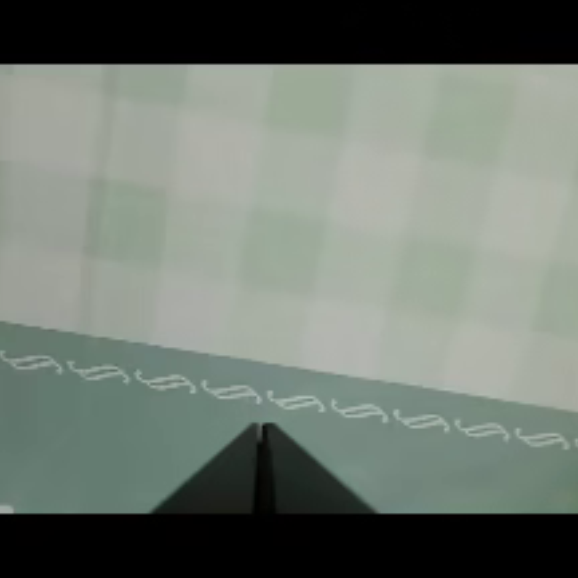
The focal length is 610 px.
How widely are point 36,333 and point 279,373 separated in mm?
133

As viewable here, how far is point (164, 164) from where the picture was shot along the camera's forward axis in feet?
1.015

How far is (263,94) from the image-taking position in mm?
309

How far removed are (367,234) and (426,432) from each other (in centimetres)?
12.0

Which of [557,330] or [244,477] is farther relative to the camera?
[557,330]

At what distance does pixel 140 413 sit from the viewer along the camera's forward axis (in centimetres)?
33.3

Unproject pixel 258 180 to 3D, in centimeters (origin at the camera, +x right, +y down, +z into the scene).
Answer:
(-1.6, -5.5, 31.6)

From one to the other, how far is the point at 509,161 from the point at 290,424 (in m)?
0.181

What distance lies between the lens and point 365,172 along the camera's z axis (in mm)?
321

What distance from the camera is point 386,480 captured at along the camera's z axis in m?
0.355

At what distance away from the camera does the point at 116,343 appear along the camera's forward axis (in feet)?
1.063

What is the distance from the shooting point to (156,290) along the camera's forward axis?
1.053 ft

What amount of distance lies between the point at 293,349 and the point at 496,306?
0.113 meters

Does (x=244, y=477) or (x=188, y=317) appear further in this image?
(x=188, y=317)

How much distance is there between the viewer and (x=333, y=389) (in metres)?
0.341

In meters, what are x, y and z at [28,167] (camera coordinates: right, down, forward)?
(-0.130, -0.061, 0.303)

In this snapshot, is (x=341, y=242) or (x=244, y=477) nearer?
(x=244, y=477)

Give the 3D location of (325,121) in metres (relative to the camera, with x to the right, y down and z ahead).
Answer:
(0.018, -0.084, 0.315)

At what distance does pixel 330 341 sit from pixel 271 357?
0.109 feet

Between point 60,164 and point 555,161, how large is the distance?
0.252m

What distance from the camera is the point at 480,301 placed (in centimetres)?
34.0
